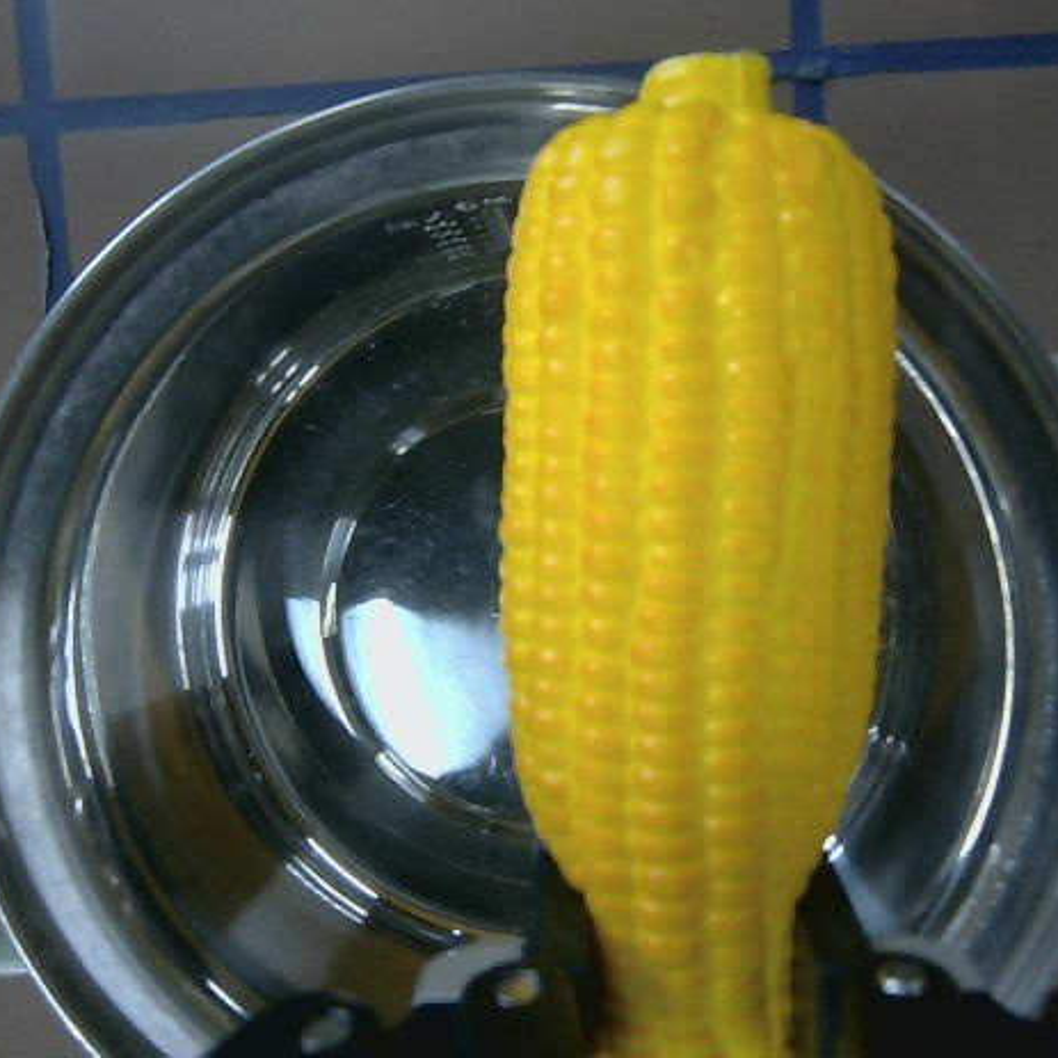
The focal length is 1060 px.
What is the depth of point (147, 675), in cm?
25.3
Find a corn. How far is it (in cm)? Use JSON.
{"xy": [698, 337], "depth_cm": 12.4}
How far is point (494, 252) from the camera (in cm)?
25.3
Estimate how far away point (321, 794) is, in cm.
29.1
